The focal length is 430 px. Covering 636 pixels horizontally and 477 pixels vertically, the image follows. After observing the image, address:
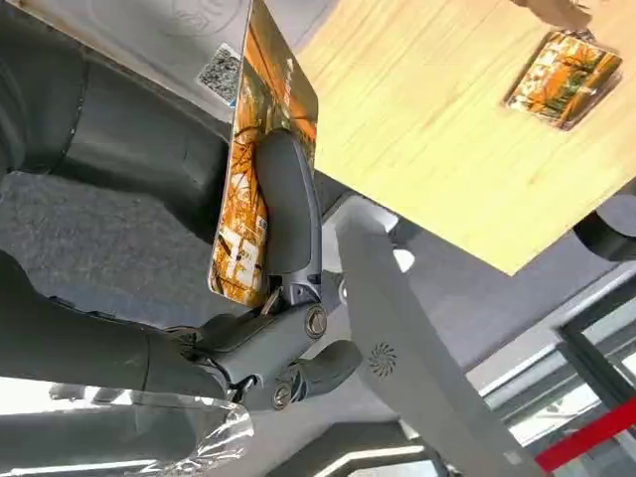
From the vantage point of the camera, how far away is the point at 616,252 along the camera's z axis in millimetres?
810

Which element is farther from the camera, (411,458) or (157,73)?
(411,458)

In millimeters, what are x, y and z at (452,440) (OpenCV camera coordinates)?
(319, 483, 1045)

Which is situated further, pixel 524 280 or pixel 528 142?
pixel 524 280

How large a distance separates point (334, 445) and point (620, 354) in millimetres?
2164

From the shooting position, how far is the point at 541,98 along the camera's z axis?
0.34m

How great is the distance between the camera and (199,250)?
4.537 feet

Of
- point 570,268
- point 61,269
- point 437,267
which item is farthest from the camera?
point 570,268

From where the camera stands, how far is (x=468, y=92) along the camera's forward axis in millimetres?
309

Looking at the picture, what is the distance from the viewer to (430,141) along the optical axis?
32.7 cm

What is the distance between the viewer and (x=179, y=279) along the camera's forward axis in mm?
1440

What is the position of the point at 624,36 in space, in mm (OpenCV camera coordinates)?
(223, -148, 332)

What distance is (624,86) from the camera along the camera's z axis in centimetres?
37.4

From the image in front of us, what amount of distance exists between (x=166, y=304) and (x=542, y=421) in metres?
3.00

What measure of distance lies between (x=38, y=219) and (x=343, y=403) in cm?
215.7

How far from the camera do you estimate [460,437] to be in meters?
1.04

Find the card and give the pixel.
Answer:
(241,207)

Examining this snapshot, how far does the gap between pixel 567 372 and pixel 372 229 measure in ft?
8.34
